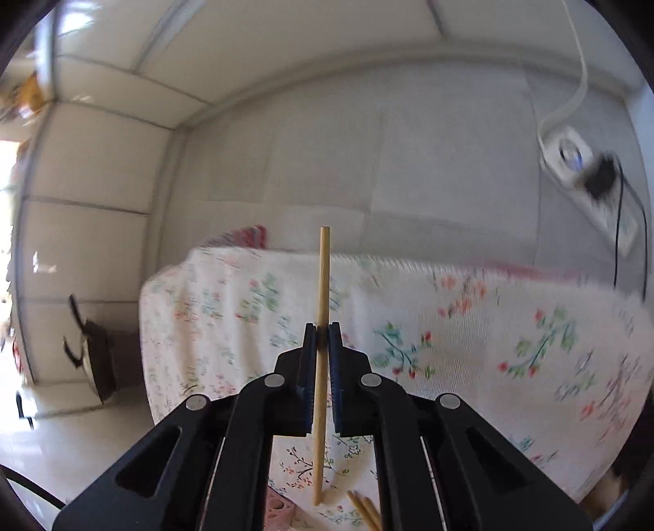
Tell me the distance between the camera and the single chopstick at pixel (324, 278). No need to be exact. Say it as you would aloud.
twelve centimetres
Depth reading at the spot at (129, 302)? No need to be exact. Say it as you would aloud.
ninety centimetres
How far is the spot at (530, 199) located from the single chopstick at pixel (324, 278)? No need to be exact. Say it as you would aloud.
thirty-seven centimetres
For this image, is the camera closer to the spot at (315, 312) or not, when compared with the spot at (156, 329)?
yes
So how far away from us is the spot at (530, 199) in this picture? No need to be exact. Say it as you would aloud.
twenty-eight centimetres
farther from camera: the spot at (437, 144) or the spot at (259, 148)?
the spot at (259, 148)
